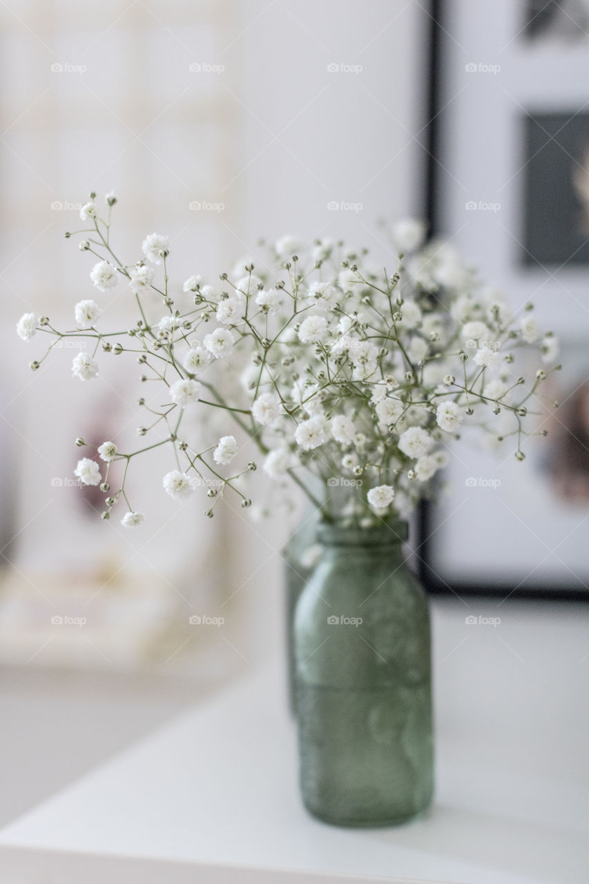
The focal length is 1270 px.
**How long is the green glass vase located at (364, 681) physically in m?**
close to 0.105 m

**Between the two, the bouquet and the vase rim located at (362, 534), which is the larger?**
That would be the bouquet.

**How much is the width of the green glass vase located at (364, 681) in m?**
It's about 0.047 m across.

